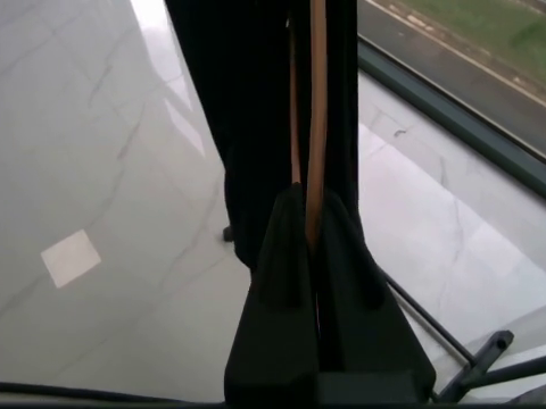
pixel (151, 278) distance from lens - 1095 millimeters
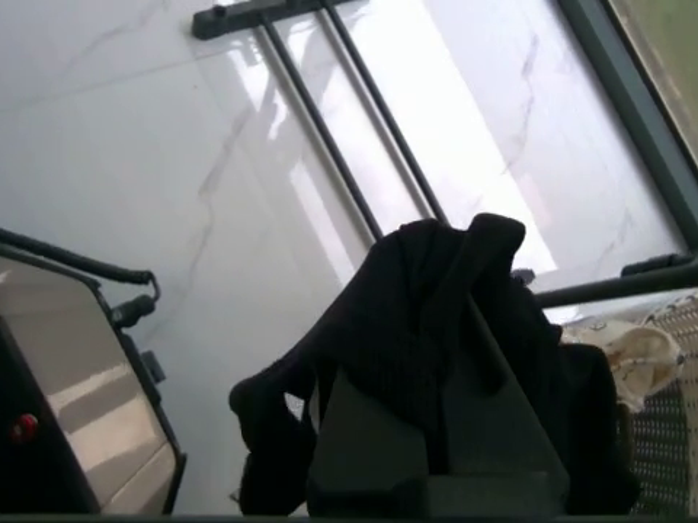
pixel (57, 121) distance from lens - 811 millimeters
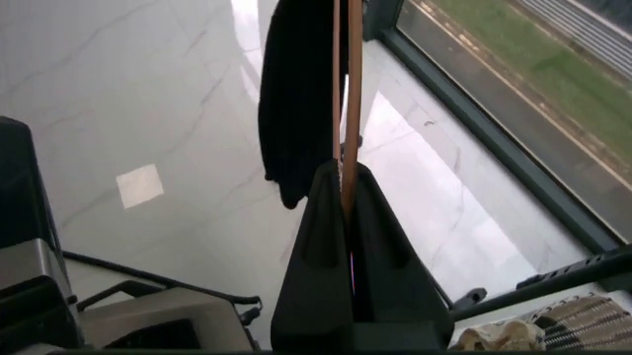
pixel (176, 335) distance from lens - 755 millimeters
